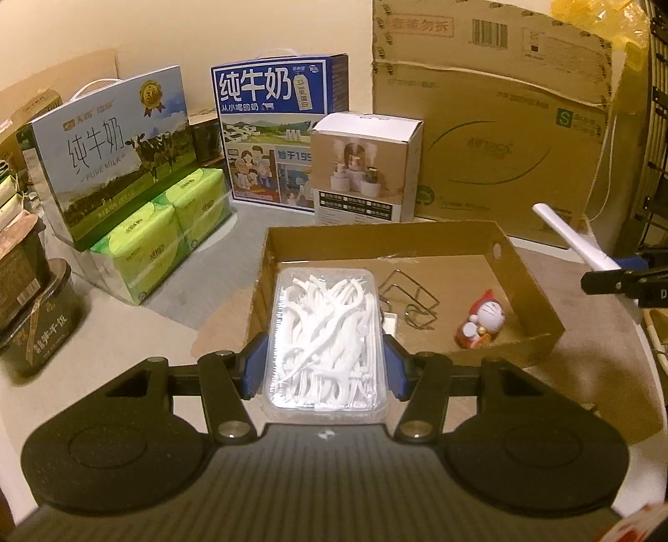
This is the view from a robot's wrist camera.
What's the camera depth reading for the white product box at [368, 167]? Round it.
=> 39 cm.
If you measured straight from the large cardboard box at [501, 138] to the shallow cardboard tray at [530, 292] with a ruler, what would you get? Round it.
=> 25 cm.
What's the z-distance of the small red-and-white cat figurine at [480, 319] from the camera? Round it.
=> 32 cm.
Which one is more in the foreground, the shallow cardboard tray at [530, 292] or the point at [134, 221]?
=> The shallow cardboard tray at [530, 292].
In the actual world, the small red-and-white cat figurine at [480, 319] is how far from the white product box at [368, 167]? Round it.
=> 23 cm.
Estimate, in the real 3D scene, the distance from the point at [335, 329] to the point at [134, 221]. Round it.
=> 40 cm.
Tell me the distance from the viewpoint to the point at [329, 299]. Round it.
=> 16 cm.
